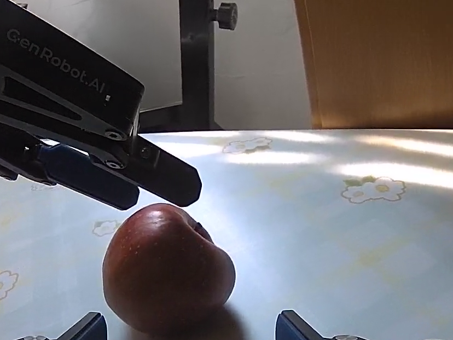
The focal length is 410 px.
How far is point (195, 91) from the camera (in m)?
0.776
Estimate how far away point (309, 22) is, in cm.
34.3
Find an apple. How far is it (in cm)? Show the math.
Position in the image: (169, 276)
Edges: (117, 228), (206, 318)
Apparent span = sqrt((206 - 117)^2 + (318 - 228)^2) = 127 px
Real span: about 5.6 cm
Depth = focal length * real span / apparent span = 410 * 5.6 / 127 = 18.1 cm
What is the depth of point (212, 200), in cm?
29.3
